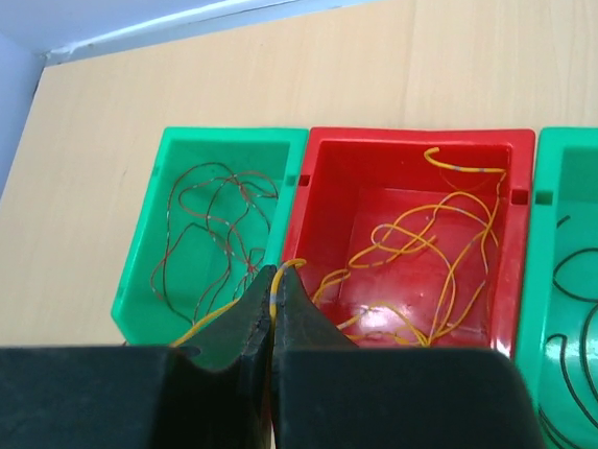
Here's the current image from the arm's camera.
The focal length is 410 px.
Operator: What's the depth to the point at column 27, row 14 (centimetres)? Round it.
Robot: 51 cm.
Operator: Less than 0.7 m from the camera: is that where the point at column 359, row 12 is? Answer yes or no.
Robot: Yes.
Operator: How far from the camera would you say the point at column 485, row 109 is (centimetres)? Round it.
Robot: 29 cm.
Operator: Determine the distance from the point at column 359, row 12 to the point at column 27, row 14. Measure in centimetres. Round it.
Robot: 44 cm.
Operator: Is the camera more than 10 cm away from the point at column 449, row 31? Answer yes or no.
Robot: Yes.
